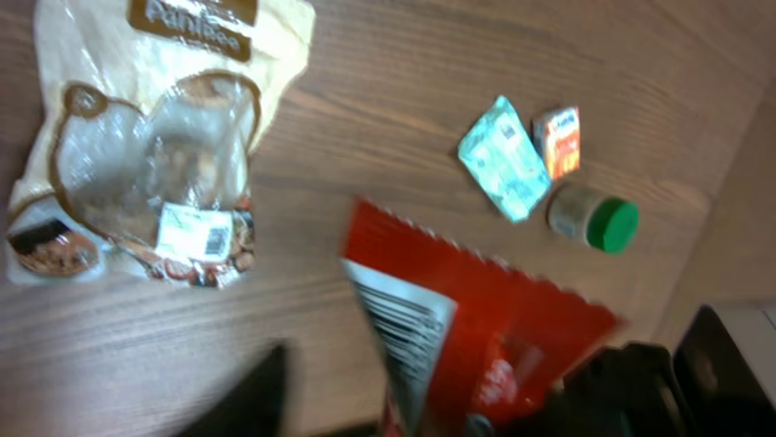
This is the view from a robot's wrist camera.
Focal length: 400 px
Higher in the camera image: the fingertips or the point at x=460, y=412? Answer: In the camera image, the fingertips appear higher than the point at x=460, y=412.
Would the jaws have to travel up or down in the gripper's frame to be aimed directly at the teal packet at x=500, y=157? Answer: The gripper should go down.
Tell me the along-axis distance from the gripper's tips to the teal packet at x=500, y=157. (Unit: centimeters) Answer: Around 32.8 cm to go.
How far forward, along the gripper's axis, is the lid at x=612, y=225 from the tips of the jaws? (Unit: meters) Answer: 0.334 m more.
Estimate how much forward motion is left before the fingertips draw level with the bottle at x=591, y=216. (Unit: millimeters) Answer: It's 348 mm.
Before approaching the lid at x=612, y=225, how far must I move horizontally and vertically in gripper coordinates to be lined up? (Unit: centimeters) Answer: Move the gripper 25.9 cm to the right and 13.3 cm down.
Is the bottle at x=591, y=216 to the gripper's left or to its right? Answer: Right!
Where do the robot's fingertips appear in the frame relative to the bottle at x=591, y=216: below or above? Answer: In the frame, the robot's fingertips are below the bottle at x=591, y=216.
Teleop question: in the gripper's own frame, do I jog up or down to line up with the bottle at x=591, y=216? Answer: Go down.
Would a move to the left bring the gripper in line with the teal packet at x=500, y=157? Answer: no
